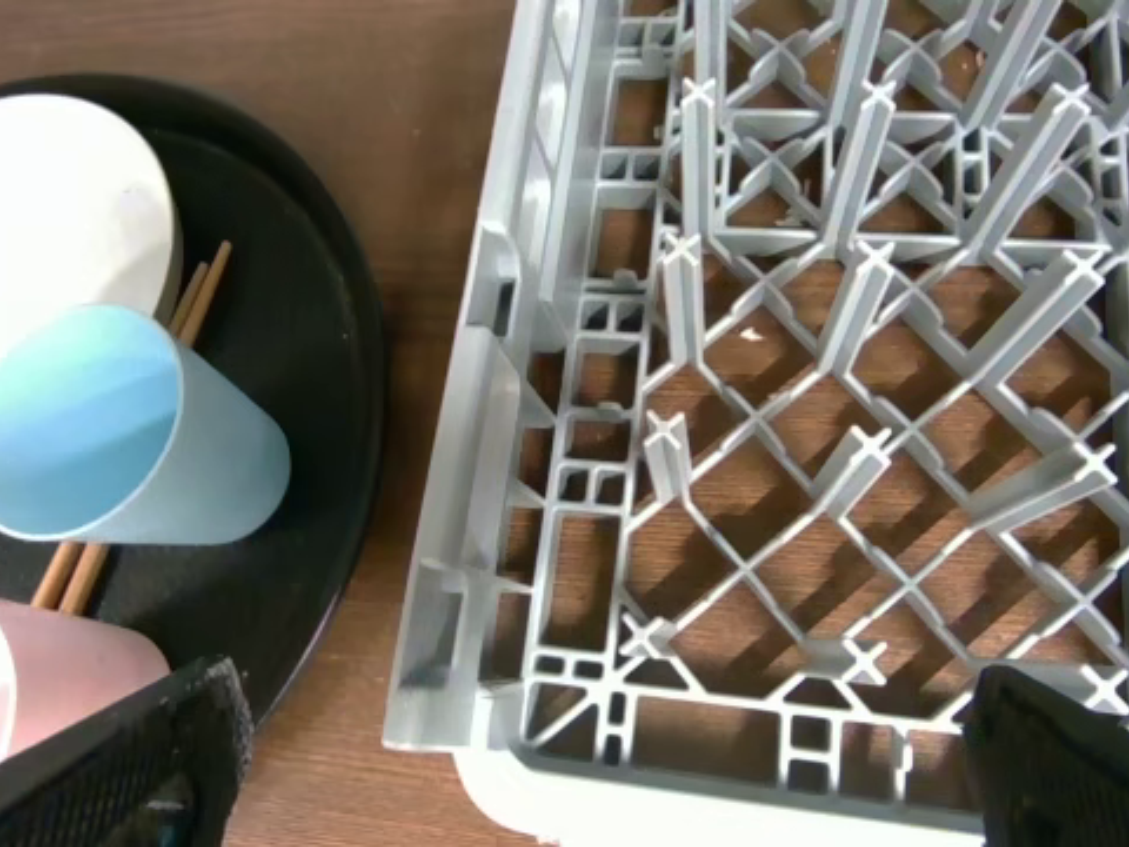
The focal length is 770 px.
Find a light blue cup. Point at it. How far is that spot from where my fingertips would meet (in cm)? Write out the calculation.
Where the fingertips would meet: at (600, 702), depth ~ 9.5 cm
Light blue cup: at (125, 450), depth ~ 28.5 cm
Ahead = object depth - fingertip depth = 28.5 - 9.5 = 19.0 cm
Right of the fingertips ~ -17.9 cm
Down from the fingertips ~ -2.4 cm
Straight-line distance = sqrt(ahead**2 + right**2 + down**2) = sqrt(19.0**2 + (-17.9)**2 + (-2.4)**2) = 26.2 cm
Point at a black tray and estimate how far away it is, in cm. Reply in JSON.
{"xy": [236, 601], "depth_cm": 29.9}
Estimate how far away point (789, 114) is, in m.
0.31
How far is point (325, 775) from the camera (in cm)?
27.9
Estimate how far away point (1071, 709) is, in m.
0.08
